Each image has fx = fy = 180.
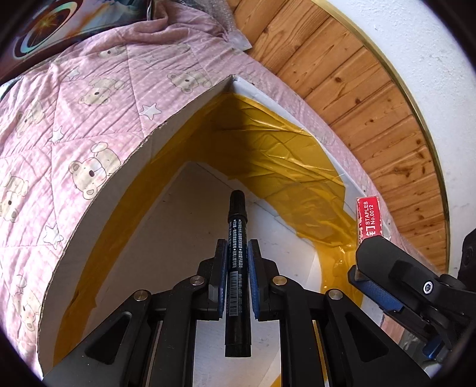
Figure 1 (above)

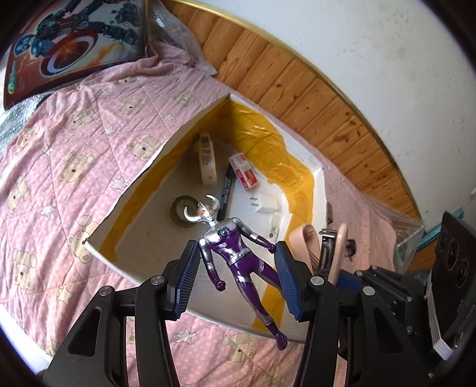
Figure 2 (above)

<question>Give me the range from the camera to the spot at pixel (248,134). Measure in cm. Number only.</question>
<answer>33.4</answer>
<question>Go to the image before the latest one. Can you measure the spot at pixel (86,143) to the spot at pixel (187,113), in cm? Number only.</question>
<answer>15.8</answer>
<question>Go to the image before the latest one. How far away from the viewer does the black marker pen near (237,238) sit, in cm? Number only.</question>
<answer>11.8</answer>
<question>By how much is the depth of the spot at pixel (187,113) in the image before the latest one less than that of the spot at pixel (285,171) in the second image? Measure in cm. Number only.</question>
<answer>28.2</answer>
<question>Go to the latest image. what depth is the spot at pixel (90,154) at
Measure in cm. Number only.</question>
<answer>22.8</answer>
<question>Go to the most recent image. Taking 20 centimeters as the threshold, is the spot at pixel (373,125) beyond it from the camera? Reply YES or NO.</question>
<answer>YES</answer>
